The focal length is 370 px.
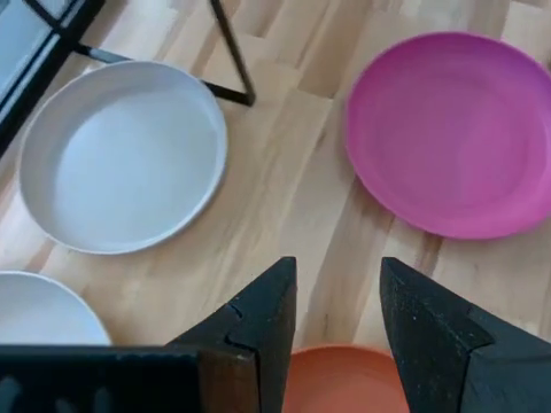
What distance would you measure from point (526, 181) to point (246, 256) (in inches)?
9.79

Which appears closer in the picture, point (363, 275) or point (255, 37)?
point (363, 275)

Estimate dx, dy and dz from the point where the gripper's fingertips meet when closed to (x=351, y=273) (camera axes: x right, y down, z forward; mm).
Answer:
(43, 35, 194)

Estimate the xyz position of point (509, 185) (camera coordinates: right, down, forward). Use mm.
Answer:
(202, -18, 303)

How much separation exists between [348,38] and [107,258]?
31.0cm

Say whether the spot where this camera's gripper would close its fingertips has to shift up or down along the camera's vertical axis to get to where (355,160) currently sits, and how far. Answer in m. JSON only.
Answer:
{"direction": "up", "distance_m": 0.059}

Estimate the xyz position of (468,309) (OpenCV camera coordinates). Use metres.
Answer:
(0.038, 0.020, 0.069)

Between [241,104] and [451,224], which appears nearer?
[451,224]

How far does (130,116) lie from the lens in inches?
14.72

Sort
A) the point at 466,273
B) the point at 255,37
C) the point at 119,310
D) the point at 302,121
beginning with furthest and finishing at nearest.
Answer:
1. the point at 255,37
2. the point at 302,121
3. the point at 119,310
4. the point at 466,273

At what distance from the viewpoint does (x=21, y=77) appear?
38.7 centimetres

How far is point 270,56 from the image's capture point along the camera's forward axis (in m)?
0.377

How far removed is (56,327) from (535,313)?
0.386 metres

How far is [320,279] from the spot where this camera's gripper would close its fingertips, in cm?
20.1

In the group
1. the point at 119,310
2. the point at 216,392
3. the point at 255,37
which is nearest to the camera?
the point at 216,392

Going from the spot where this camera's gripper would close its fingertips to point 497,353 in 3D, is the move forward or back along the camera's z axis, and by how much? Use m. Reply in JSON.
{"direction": "back", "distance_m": 0.055}

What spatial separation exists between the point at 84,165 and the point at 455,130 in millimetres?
345

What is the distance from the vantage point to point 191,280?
1.044 ft

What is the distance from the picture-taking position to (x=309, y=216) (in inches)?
12.67

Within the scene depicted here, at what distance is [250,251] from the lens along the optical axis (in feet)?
1.046

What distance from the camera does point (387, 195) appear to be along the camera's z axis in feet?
1.001

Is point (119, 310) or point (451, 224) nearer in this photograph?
point (451, 224)

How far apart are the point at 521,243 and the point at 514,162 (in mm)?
73

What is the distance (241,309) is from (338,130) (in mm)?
293

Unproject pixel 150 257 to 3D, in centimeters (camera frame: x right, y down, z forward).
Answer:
(-10.6, 4.4, 32.9)

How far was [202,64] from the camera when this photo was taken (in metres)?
0.384

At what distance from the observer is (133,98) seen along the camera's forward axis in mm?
380
